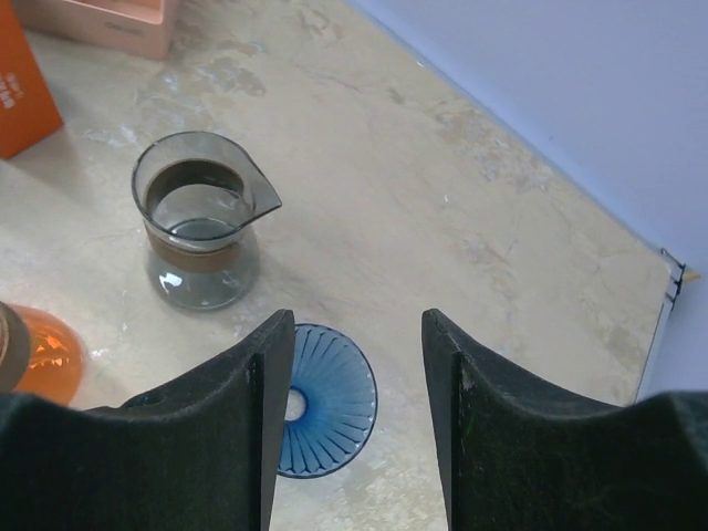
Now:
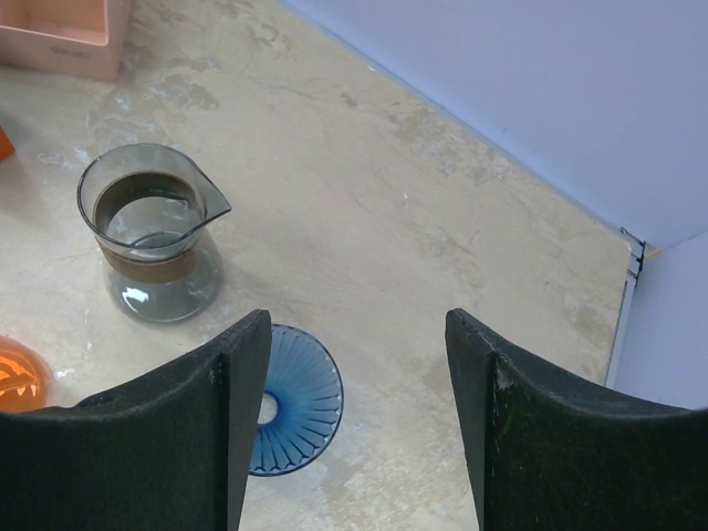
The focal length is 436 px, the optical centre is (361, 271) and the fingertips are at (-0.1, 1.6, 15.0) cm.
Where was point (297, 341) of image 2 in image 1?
[334, 342]
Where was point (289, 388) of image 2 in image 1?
[320, 388]
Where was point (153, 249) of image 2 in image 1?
[201, 241]
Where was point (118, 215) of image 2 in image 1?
[165, 199]
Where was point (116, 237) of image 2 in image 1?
[160, 221]
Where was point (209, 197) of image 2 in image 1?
[259, 191]
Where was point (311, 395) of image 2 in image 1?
[343, 398]
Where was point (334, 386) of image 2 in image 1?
[368, 392]
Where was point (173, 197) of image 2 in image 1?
[222, 186]
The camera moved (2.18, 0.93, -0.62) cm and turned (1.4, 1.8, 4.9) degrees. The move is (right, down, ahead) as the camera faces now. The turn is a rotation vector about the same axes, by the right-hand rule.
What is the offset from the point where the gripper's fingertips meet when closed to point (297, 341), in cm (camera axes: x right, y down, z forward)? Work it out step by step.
Match in image 1: (334, 342)
Lens distortion: small
Without the rotation = (334, 342) rotated by (-1.4, -1.8, -4.9) degrees = (327, 356)
Parallax in x = 327 - 297 = 30 px
Pixels from centre = 327 - 361 = -34 px
Depth = (focal length · move right - pixels from centre · move ahead) / parallax = (436 · 2.18 - (-34) · (-0.62)) / 30 = (950.48 - 21.08) / 30 = 929.4 / 30 = 31.0 cm
Right of the camera = (x - centre x) · depth / focal length = (297 - 361) · 31.0 / 436 = -4.6 cm
Down from the camera = (y - centre y) · depth / focal length = (341 - 271) · 31.0 / 436 = 5.0 cm
Offset = (right, down, depth) - fingertips = (-4.6, 5.0, 31.0) - (-0.1, 1.6, 15.0) = (-4.5, 3.4, 16.0) cm
Would closing now pinch that exact spot? no
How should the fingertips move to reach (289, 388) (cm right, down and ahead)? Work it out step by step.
Match in image 1: (320, 388)
Lens distortion: small
Without the rotation = (320, 388) rotated by (-1.4, -1.8, -4.9) degrees = (317, 404)
Parallax in x = 317 - 289 = 28 px
Pixels from centre = 317 - 361 = -44 px
Depth = (focal length · move right - pixels from centre · move ahead) / parallax = (436 · 2.18 - (-44) · (-0.62)) / 28 = (950.48 - 27.28) / 28 = 923.2 / 28 = 33.0 cm
Right of the camera = (x - centre x) · depth / focal length = (289 - 361) · 33.0 / 436 = -5.4 cm
Down from the camera = (y - centre y) · depth / focal length = (388 - 271) · 33.0 / 436 = 8.9 cm
Offset = (right, down, depth) - fingertips = (-5.4, 8.9, 33.0) - (-0.1, 1.6, 15.0) = (-5.3, 7.3, 18.0) cm
Would closing now pinch that exact spot? no
